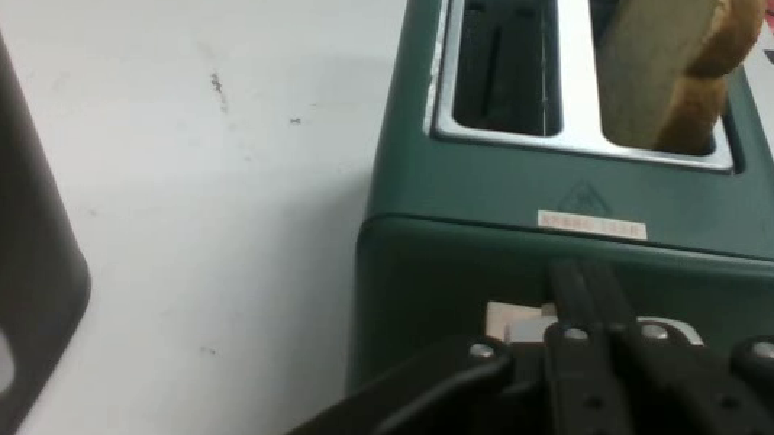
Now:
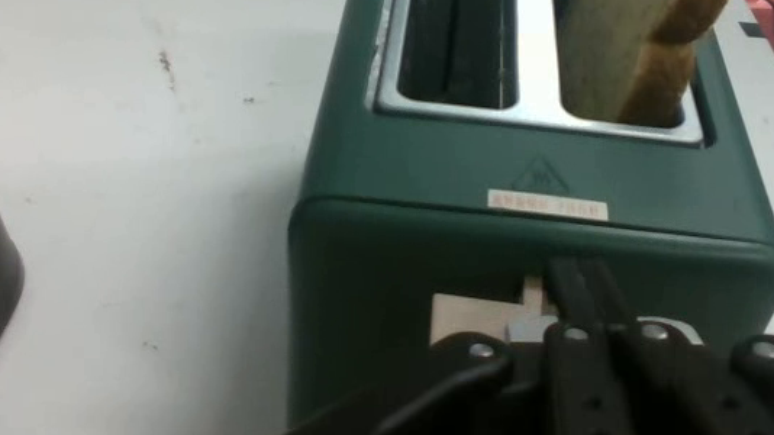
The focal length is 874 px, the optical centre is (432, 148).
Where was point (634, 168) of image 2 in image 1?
[670, 192]
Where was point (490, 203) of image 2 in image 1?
[539, 223]
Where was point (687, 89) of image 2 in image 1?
[718, 119]
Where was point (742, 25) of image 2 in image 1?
[767, 53]
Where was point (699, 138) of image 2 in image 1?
[729, 165]
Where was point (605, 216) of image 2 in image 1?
[644, 236]
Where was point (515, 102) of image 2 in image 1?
[559, 130]
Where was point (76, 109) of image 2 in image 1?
[134, 127]
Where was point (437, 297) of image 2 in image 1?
[491, 305]
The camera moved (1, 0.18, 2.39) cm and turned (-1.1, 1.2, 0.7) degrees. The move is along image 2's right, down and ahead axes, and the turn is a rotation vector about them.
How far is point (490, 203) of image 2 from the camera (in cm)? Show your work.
Same point in image 1: (539, 223)
Lens distortion: small
Without the rotation = (539, 223) rotated by (1.1, -1.2, -0.7) degrees = (521, 205)
Parallax in x = 521 − 490 = 31 px
Pixels from centre = 521 − 432 = 89 px
Depth = (focal length × move right − pixels from centre × move ahead) ÷ parallax = (874 × 1 − 89 × 2.39) ÷ 31 = (874 − 212.71) ÷ 31 = 661.29 ÷ 31 = 21.3 cm
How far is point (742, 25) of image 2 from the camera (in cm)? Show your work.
Same point in image 1: (767, 53)
Lens distortion: small
Without the rotation = (767, 53) rotated by (1.1, -1.2, -0.7) degrees = (746, 33)
Parallax in y = 33 − 25 = 8 px, too small to triangulate
Depth ≈ 57.9 cm
